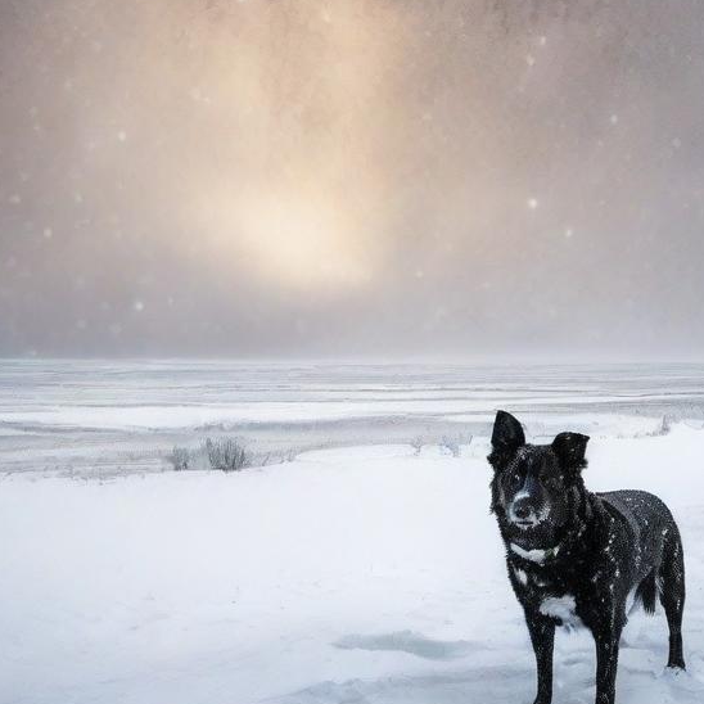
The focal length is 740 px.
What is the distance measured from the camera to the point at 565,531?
3.69 m

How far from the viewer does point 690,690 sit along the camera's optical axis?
14.5ft

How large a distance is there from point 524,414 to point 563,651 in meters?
22.9

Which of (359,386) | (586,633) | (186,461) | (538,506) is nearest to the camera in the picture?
(538,506)

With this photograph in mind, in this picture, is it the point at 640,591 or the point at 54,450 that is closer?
the point at 640,591

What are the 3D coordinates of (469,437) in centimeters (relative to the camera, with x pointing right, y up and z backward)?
(339, -241, -2160)

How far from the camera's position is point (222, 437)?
23066 millimetres

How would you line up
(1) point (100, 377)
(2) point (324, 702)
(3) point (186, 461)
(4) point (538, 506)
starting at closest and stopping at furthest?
(4) point (538, 506), (2) point (324, 702), (3) point (186, 461), (1) point (100, 377)

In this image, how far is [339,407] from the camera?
110ft

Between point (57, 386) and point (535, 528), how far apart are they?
52.5 m

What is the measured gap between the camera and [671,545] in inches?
190

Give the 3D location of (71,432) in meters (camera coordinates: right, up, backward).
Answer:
(-8.62, -2.41, -23.73)

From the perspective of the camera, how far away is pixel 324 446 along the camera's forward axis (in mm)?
20204

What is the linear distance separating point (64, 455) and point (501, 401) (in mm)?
23011

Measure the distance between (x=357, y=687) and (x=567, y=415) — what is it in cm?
2432

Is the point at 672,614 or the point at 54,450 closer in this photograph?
the point at 672,614

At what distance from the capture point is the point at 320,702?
175 inches

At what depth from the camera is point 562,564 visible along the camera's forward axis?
12.3 feet

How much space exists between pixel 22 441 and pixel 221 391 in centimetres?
2465

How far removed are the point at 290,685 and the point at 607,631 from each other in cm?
196

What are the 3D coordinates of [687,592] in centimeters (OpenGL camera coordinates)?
(285, -202, -644)

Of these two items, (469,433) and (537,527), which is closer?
(537,527)

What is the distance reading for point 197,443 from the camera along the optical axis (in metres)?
21.2
